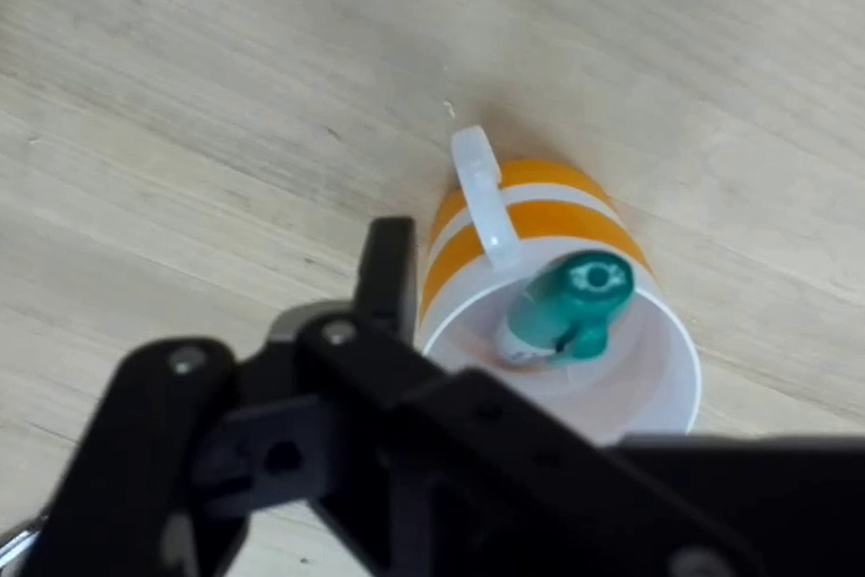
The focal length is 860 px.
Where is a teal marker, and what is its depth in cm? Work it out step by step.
Location: (554, 327)
Edges: (523, 291), (608, 332)
Apparent span = √((608 − 523)² + (332 − 291)²) = 94 px
Actual span ≈ 2.3 cm
Depth = focal length × actual span ÷ apparent span = 860 × 2.3 ÷ 94 = 21.0 cm
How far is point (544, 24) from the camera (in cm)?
26.5
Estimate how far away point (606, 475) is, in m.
0.081
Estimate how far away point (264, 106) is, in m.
0.270
